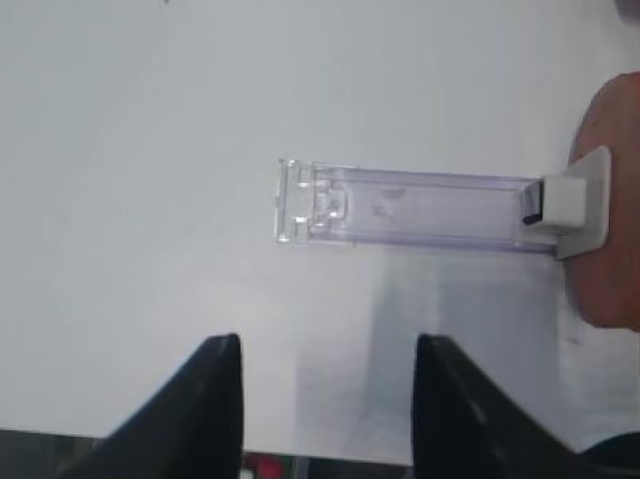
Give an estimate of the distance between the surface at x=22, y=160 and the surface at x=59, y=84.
40 mm.
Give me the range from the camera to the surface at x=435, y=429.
101 mm.
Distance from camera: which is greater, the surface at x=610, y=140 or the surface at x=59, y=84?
The surface at x=59, y=84.
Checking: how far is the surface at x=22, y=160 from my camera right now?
317 mm.
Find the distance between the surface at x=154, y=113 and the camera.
317 mm.
